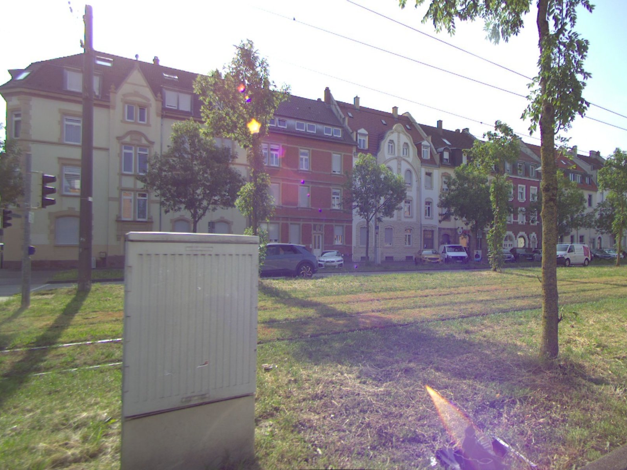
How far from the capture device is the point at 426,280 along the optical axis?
15026 mm

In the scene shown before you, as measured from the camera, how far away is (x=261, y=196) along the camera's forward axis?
13.8 meters

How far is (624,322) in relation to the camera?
6557 mm

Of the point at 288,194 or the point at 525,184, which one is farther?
the point at 525,184

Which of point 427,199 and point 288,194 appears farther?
point 427,199

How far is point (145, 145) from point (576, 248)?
37.2 m

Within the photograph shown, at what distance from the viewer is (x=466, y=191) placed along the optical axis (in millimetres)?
34583

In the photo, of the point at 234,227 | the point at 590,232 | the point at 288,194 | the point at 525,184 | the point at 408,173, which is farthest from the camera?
the point at 590,232

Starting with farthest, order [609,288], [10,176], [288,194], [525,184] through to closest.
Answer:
1. [525,184]
2. [288,194]
3. [10,176]
4. [609,288]

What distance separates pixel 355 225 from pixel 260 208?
27.5 m

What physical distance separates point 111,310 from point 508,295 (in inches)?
407

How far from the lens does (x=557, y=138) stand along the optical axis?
4.19 meters

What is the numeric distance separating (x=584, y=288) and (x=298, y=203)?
27.9m

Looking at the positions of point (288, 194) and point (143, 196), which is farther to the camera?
point (288, 194)

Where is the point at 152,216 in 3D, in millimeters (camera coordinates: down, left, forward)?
(-1421, 12740, 31669)

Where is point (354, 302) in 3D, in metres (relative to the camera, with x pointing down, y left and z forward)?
(1.65, -1.04, 9.70)

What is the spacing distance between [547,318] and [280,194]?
33.3 m

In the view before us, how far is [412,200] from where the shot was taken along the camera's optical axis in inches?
1733

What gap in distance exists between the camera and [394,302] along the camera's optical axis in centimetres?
958

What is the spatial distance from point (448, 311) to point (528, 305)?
2.19 metres

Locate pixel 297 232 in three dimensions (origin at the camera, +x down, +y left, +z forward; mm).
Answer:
(-187, 1510, 37703)

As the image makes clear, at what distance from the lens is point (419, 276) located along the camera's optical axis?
16217mm

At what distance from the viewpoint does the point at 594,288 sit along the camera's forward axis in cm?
1239
